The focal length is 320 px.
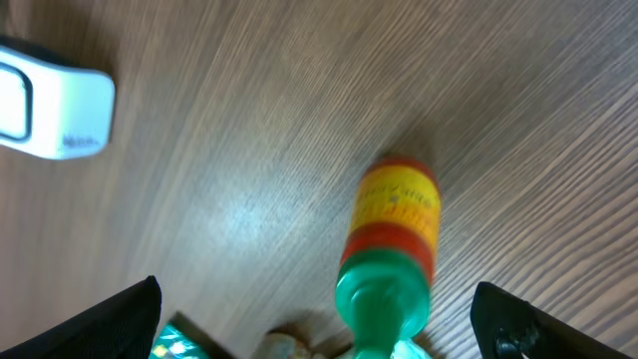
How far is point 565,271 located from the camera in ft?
0.84

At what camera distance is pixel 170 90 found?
12.28 inches

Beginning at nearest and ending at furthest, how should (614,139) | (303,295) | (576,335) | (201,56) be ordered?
(576,335)
(614,139)
(201,56)
(303,295)

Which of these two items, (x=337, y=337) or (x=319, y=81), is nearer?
(x=319, y=81)

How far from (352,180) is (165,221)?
0.22 m

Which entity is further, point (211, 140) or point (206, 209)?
point (206, 209)

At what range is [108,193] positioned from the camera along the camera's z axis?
381 mm

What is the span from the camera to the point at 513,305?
0.08m

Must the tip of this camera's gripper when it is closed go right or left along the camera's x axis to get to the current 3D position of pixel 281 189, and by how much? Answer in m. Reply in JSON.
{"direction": "left", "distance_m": 0.032}

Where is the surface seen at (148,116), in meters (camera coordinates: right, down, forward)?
(-0.172, -0.064, 0.329)

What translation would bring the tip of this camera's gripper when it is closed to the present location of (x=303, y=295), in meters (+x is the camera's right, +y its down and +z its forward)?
(-0.013, 0.088, 0.245)

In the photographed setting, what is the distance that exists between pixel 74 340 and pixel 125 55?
328 millimetres

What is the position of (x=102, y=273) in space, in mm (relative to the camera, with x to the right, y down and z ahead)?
(-288, 128, 431)

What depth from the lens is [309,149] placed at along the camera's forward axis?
0.29 metres

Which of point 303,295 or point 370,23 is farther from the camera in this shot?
point 303,295

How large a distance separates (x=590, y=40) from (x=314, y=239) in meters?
0.26

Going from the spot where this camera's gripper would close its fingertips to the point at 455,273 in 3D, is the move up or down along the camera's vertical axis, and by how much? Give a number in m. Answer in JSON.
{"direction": "down", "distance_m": 0.049}

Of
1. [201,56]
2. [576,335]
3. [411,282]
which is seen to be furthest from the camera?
[201,56]

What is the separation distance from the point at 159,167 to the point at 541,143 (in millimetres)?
351

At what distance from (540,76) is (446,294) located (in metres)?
0.19

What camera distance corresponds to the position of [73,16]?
32.0 centimetres

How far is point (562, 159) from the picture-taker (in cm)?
23.1

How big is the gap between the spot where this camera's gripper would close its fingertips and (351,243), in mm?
96

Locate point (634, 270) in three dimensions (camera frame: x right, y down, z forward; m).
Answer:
(0.238, 0.069, 0.240)

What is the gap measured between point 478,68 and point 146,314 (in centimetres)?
24.5

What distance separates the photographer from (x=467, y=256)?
27.5cm

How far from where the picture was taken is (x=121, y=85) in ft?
1.07
